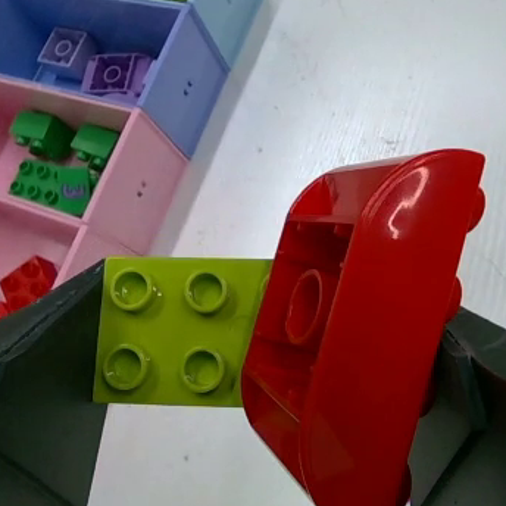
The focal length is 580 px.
Depth of the curved shiny red plastic brick seen at column 375, row 231 from the viewer? Use centimetres.
Answer:
about 8.6 centimetres
How long is the curved shiny red plastic brick seen at column 375, row 231, as best you can tell? Use centimetres.
Answer:
about 5.1 centimetres
